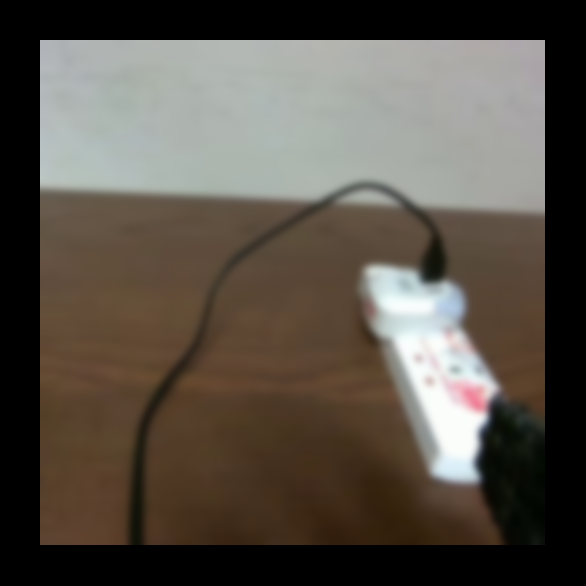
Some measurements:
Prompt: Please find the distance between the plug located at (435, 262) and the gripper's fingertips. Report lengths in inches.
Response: 11.0

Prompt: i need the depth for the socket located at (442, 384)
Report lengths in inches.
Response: 11.6

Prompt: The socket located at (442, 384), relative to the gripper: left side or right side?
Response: right

